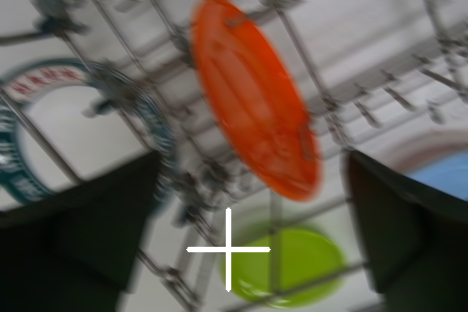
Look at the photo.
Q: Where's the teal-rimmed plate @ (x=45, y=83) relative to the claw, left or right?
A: left
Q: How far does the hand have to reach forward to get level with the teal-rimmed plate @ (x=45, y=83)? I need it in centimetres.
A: 14.5
